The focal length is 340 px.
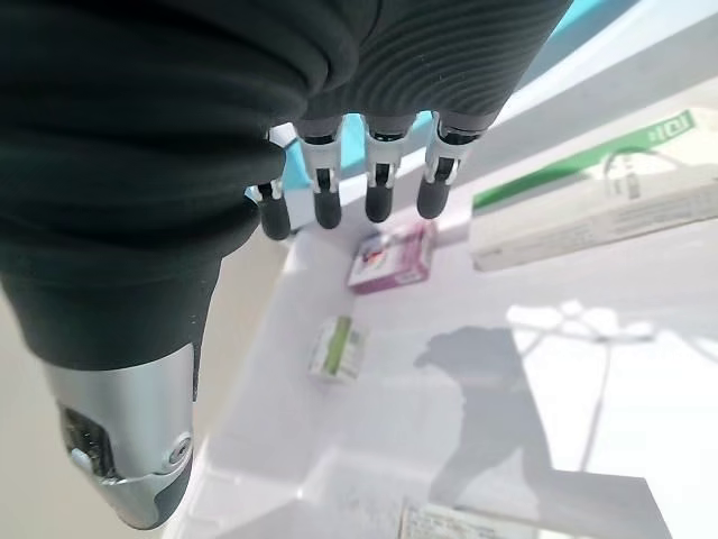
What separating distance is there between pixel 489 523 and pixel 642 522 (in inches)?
3.09

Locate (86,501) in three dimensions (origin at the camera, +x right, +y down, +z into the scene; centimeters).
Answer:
(-35.4, 30.0, 45.4)

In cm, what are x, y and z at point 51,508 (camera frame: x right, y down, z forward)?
(-38.3, 29.4, 42.9)

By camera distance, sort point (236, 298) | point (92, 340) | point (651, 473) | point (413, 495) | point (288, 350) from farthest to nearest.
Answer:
point (236, 298) > point (288, 350) > point (413, 495) > point (651, 473) > point (92, 340)

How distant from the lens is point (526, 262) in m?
0.296

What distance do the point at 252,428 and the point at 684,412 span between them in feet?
1.063

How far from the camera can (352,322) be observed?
0.392 meters

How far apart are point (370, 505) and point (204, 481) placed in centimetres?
14.8

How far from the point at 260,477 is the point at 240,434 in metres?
0.044

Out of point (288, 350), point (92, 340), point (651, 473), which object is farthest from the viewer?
point (288, 350)

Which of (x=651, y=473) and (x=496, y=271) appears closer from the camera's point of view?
(x=651, y=473)

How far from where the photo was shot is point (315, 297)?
1.325 feet

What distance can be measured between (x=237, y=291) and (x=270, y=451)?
34.7 centimetres

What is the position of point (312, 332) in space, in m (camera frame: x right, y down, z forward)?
(-0.047, 0.067, 0.391)

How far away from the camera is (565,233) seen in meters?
0.262

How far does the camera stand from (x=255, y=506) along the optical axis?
318 mm

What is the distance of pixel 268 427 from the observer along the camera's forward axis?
1.118ft

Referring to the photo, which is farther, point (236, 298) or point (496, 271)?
point (236, 298)

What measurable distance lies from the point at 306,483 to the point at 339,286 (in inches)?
8.13

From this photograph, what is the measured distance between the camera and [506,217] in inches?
10.93

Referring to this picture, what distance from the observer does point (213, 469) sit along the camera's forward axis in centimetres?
31.0

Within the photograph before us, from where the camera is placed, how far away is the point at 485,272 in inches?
12.70
